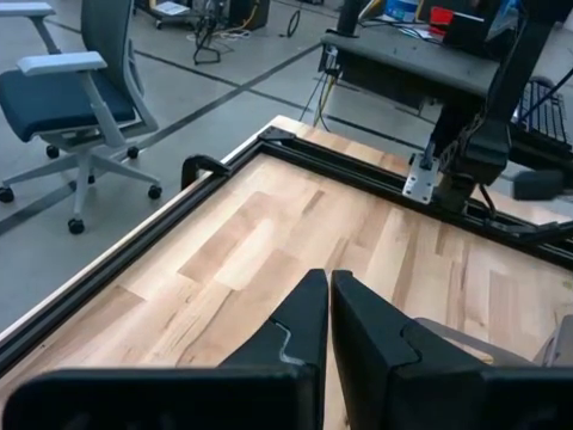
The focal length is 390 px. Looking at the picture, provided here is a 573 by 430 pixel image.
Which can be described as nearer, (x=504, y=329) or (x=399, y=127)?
(x=504, y=329)

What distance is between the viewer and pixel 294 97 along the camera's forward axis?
3083 millimetres

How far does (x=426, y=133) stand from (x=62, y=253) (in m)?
2.631

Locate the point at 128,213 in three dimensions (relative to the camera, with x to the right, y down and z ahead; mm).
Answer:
(-720, -8, 1772)

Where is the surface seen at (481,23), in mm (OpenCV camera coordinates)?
(532, -522, 1040)

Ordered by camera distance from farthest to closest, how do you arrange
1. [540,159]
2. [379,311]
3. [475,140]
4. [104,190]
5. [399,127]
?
[399,127] > [104,190] > [540,159] > [475,140] > [379,311]

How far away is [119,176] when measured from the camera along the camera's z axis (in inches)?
77.50

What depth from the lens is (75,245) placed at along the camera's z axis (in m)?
1.586

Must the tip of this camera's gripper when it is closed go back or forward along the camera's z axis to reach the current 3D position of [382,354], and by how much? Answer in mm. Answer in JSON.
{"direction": "back", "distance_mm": 48}

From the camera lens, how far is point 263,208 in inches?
24.49

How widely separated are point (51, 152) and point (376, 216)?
1929mm

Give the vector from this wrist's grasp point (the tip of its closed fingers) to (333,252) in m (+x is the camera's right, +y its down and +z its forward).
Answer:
(0.057, 0.035, 0.459)

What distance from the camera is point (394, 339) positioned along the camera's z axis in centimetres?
6.6

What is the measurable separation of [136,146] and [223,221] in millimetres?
1820

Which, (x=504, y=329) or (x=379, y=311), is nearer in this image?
(x=379, y=311)

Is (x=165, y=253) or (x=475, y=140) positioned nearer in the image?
(x=165, y=253)

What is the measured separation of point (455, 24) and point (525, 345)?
36.68 inches

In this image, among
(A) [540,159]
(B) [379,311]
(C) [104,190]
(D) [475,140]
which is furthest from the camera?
(C) [104,190]

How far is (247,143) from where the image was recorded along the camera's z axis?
2.423ft

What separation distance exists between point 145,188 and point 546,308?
177.5cm

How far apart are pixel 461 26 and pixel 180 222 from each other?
0.980m

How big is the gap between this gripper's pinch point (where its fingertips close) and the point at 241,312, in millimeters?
371

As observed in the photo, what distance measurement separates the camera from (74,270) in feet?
4.890

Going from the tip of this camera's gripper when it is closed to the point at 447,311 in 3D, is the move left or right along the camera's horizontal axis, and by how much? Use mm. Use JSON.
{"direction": "right", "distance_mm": 205}

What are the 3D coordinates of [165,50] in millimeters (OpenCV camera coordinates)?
(-1052, -1426, 3376)

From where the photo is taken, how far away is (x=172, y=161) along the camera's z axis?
2138 millimetres

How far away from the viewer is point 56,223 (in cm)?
166.5
